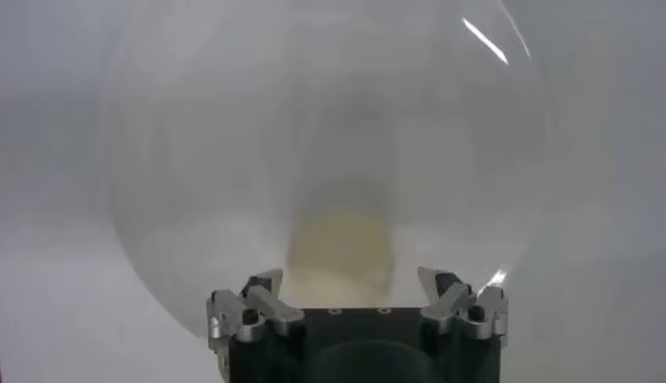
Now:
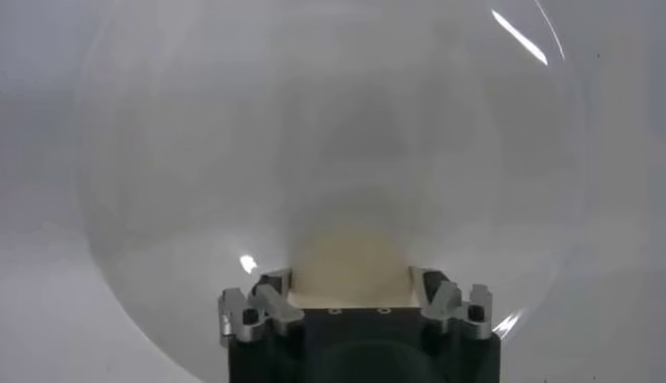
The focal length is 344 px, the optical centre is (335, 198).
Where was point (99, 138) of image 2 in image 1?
[125, 132]
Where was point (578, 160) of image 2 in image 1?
[545, 156]
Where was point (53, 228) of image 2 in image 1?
[80, 211]
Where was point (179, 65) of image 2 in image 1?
[196, 68]
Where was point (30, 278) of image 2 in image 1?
[60, 256]
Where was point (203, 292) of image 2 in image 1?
[214, 270]
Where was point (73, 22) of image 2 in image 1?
[101, 29]
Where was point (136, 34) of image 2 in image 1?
[159, 41]
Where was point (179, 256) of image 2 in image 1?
[193, 237]
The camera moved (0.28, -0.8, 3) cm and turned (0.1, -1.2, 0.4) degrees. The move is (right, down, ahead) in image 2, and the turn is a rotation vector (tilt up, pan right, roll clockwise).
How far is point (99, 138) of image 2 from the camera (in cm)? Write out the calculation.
Same point in image 1: (125, 132)
Lens distortion: small
With the camera's turn undone = (125, 132) rotated by (-0.1, 1.2, -0.4) degrees = (134, 135)
Shift in x = 134 − 99 = 35 px
Pixels from centre = 134 − 335 = -201 px
Depth = (focal length × move right − pixels from centre × move ahead) / shift = (344 × 0.28 − (-201) × 3) / 35 = (96.32 − (-603)) / 35 = 699.32 / 35 = 20.0 cm
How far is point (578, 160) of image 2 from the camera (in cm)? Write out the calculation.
Same point in image 1: (545, 156)
Lens distortion: small
With the camera's turn undone = (545, 156) rotated by (-0.1, 1.2, -0.4) degrees = (555, 155)
Shift in x = 555 − 578 = -23 px
Pixels from centre = 555 − 335 = 220 px
Depth = (focal length × move right − pixels from centre × move ahead) / shift = (344 × 0.28 − 220 × 3) / (-23) = (96.32 − 660) / (-23) = -563.68 / (-23) = 24.5 cm
